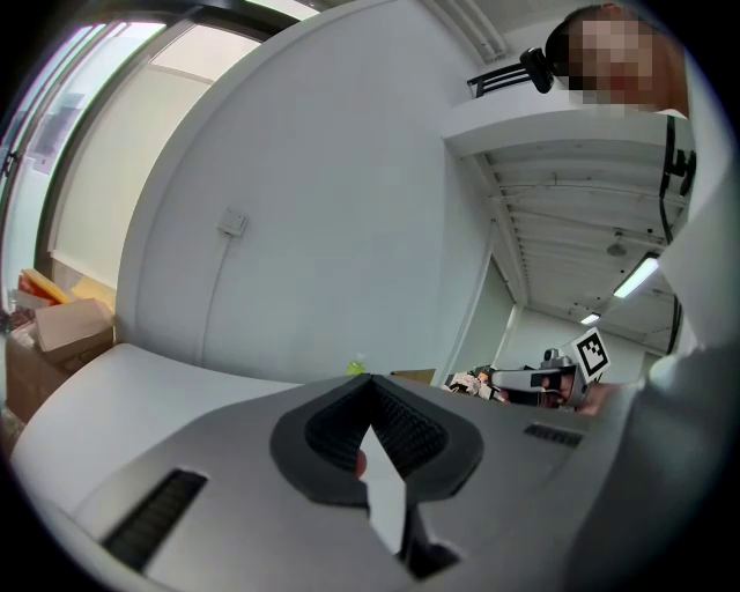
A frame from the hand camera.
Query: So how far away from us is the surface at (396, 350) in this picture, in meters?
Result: 1.084
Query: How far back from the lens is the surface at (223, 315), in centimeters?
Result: 48.7
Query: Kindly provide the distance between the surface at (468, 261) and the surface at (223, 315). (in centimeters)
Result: 175.2
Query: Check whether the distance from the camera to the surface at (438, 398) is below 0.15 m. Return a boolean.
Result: true
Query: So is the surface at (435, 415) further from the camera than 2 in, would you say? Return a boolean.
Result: true
